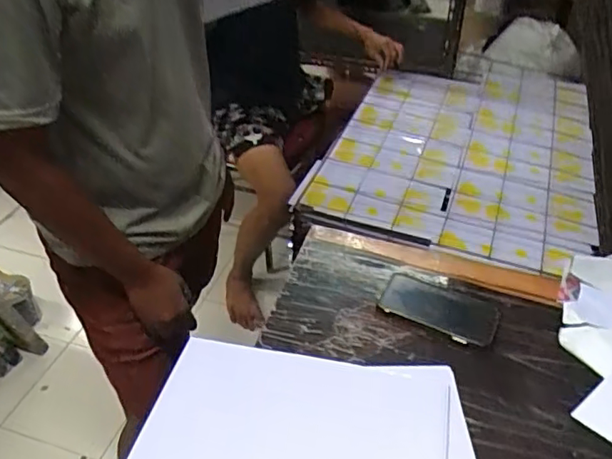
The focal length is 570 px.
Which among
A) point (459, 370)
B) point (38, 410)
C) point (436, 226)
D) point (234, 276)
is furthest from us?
point (234, 276)

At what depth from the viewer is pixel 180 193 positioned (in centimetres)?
89.2

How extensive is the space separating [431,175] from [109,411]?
106.2cm

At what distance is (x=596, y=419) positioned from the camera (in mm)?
494

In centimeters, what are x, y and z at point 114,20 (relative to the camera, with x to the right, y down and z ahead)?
(-23.4, -25.5, 69.7)

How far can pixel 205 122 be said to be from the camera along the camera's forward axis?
36.91 inches

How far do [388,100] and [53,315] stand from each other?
129.8 cm

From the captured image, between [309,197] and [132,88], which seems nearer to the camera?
[132,88]

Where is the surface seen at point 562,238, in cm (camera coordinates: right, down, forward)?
(58.4, 2.0, 130.2)

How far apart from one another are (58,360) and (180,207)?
1.026 metres

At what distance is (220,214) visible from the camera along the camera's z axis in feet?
4.116

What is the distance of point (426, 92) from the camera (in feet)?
6.133

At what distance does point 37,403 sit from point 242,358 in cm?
111.4

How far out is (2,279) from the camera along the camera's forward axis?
5.675ft

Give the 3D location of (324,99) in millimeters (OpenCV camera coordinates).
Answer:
(63, -453, 1989)

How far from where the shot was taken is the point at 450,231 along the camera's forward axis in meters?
1.300

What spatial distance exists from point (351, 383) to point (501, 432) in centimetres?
18.3

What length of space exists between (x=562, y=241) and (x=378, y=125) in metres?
0.607

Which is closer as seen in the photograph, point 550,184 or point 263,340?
point 263,340

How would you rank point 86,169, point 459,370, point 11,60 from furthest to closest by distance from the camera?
point 86,169 → point 459,370 → point 11,60

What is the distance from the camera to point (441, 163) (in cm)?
149.2

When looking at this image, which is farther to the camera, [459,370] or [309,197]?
[309,197]

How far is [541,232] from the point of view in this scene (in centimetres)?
131.9
